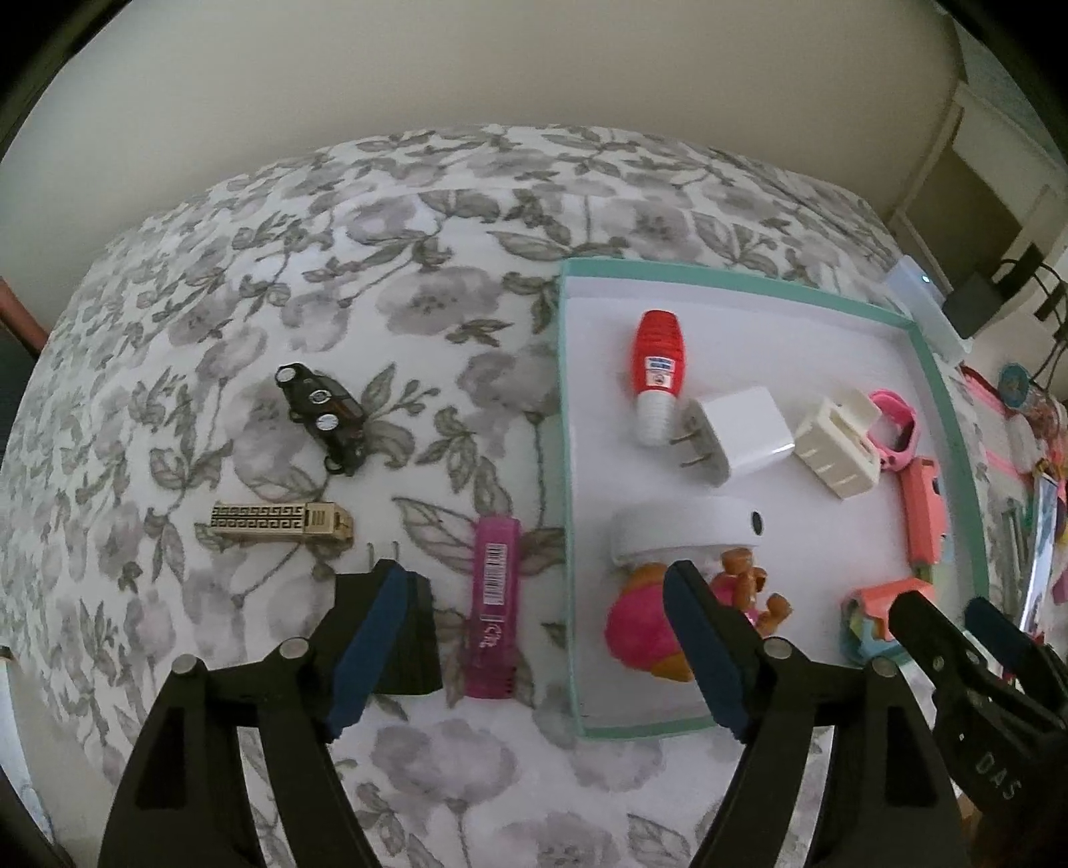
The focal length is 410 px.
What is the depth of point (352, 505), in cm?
18.9
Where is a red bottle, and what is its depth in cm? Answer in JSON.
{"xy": [658, 373], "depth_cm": 18.8}
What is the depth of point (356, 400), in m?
0.19
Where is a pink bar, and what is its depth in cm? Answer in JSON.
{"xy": [496, 613], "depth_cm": 16.1}
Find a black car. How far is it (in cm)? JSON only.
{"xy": [324, 414], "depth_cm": 17.2}
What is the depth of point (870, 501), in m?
0.18
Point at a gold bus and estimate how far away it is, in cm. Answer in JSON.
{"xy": [280, 521], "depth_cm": 16.8}
